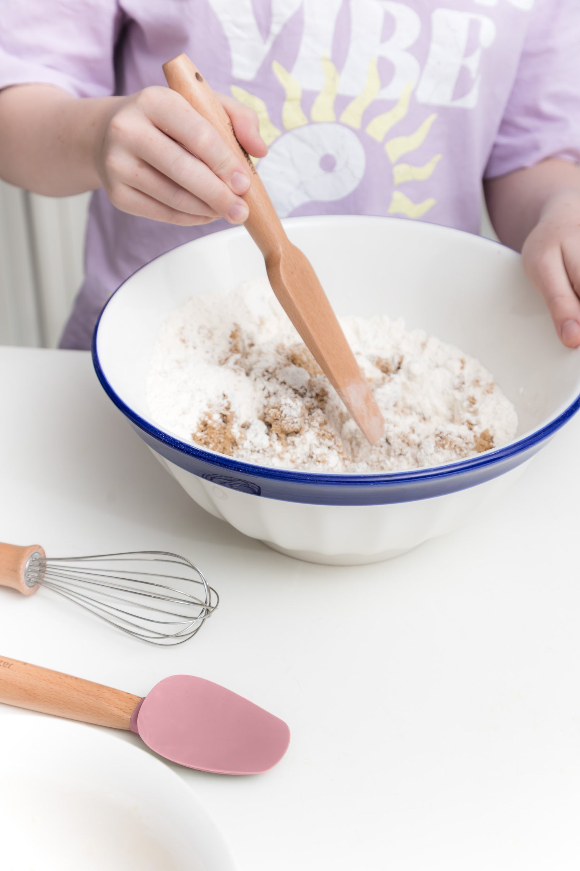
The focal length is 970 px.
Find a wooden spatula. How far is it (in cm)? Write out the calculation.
Position in the image: (289, 266)
Edge pixels: (176, 57), (377, 441)
Span in the image = sqrt((377 - 176)^2 + (441 - 57)^2) = 433 px
Actual span: about 25.4 cm
Depth = focal length * actual span / span in the image = 970 * 25.4 / 433 = 56.9 cm
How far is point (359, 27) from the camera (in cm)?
72.2
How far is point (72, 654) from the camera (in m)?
0.52
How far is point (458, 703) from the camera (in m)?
0.49
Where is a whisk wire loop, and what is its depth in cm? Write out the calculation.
Position in the image: (131, 592)
Edge pixels: (27, 566), (213, 610)
Span in the image = sqrt((213 - 27)^2 + (610 - 566)^2) = 191 px
Actual span: about 10.7 cm
Depth = focal length * actual span / span in the image = 970 * 10.7 / 191 = 54.3 cm
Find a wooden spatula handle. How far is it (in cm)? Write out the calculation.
Position in the image: (221, 120)
Edge pixels: (177, 56), (280, 247)
Span in the image = sqrt((280 - 177)^2 + (247 - 56)^2) = 217 px
Actual span: about 12.1 cm
Depth = focal length * actual span / span in the image = 970 * 12.1 / 217 = 54.1 cm
